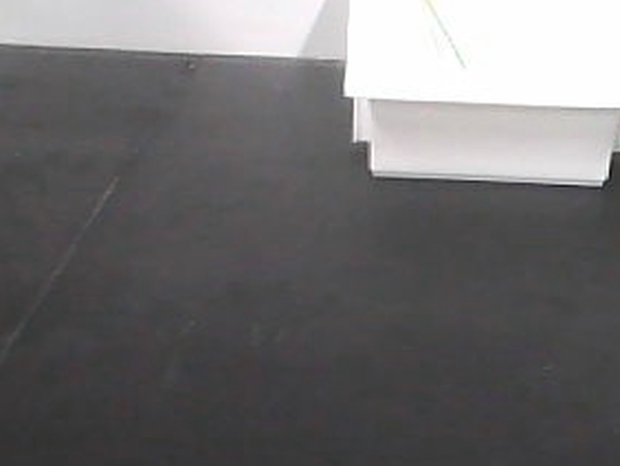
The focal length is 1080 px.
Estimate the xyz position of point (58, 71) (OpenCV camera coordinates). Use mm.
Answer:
(-168, -108, 760)

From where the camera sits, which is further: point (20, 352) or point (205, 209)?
point (205, 209)

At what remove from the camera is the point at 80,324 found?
466mm

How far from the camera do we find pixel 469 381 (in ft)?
1.380

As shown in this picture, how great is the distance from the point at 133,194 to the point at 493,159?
0.193 m

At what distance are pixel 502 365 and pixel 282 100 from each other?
1.062 ft

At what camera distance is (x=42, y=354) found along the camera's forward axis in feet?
1.459

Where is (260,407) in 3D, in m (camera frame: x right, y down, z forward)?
(-0.018, 0.066, 0.409)

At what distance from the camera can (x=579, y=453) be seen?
1.242 feet

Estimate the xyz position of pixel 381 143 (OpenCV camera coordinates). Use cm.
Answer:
(3.9, -4.8, 58.9)

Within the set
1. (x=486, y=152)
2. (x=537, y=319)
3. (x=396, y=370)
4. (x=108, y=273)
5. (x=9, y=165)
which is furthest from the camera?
(x=9, y=165)

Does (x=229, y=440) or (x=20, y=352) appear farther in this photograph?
(x=20, y=352)

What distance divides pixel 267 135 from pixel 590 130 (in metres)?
0.195

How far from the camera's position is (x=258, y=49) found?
0.800 metres

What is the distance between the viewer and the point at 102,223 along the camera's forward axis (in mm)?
552

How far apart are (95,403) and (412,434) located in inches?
4.73

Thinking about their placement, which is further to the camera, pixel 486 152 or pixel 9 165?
pixel 9 165

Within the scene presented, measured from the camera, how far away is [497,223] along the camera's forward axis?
54.6 cm

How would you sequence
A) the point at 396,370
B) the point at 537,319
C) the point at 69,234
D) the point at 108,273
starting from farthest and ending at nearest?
1. the point at 69,234
2. the point at 108,273
3. the point at 537,319
4. the point at 396,370

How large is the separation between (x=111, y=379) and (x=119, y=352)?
1.9 centimetres

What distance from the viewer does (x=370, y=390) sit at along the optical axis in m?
0.416

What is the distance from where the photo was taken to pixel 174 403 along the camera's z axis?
0.412m

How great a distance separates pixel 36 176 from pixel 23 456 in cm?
24.8
